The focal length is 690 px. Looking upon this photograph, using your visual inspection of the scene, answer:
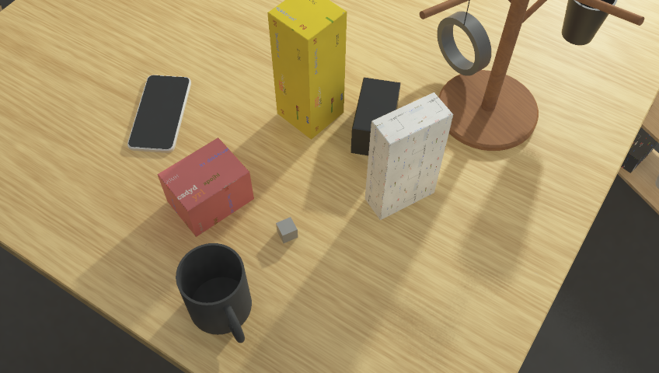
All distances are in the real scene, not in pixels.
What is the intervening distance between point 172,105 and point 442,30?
441 mm

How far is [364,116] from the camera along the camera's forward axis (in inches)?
39.39

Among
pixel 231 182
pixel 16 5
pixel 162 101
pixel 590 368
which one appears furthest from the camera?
pixel 590 368

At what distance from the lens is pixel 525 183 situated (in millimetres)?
1013

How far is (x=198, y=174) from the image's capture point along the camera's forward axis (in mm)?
934

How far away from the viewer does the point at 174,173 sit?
3.065ft

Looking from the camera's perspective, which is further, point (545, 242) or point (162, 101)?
point (162, 101)

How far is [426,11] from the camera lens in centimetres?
77.2

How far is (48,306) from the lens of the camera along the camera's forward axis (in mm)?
1918

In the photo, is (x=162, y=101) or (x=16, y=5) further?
(x=16, y=5)

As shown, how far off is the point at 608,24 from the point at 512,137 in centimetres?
33.0

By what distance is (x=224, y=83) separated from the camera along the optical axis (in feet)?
3.666

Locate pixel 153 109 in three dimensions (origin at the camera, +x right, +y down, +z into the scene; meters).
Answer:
(-0.276, -0.120, 1.076)

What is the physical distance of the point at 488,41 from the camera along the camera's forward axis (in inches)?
40.39

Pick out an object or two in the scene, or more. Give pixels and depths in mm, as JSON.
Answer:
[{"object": "block", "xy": [371, 108], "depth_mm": 1009}, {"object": "box", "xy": [308, 62], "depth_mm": 912}, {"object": "mug", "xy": [214, 284], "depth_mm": 918}, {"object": "phone", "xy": [159, 114], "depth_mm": 1071}]

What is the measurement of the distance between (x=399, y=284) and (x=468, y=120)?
11.68 inches

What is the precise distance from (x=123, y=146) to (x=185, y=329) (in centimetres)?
32.0

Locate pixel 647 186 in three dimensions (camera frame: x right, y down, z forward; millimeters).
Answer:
(987, -1, 2129)
